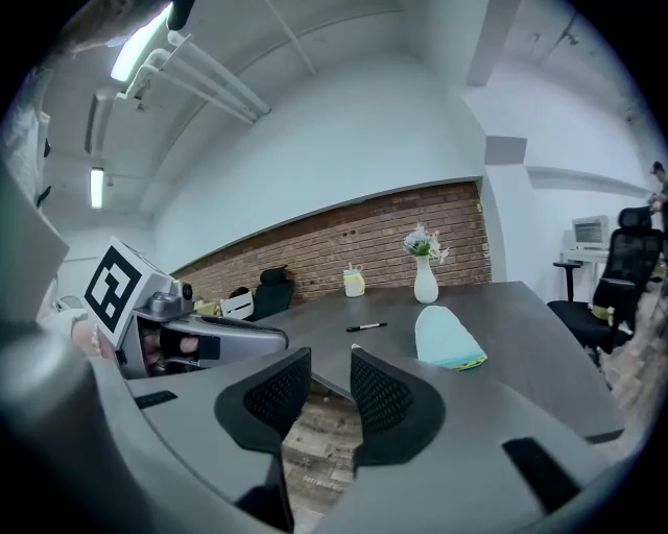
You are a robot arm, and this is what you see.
Operator: Estimate the camera's range to pixel x=221, y=282. No need to be exact. Say it as you would aloud.
Robot: one hundred eighty-seven centimetres
Operator: Find which of pixel x=430, y=211 and pixel x=281, y=212 lies farther from the camera.
Robot: pixel x=281, y=212
Operator: How do pixel x=309, y=324 and pixel x=422, y=214 compare, which is closer to the camera?
Robot: pixel x=309, y=324
Operator: How far off is pixel x=452, y=176 from whoever took this picture? No need to be exact. Say it as you would aloud.
Robot: eighty-six centimetres
Operator: Work out how far pixel x=444, y=227 is from the camera's viewpoint. No need to be exact. Say it as you would aloud.
Robot: one hundred three centimetres
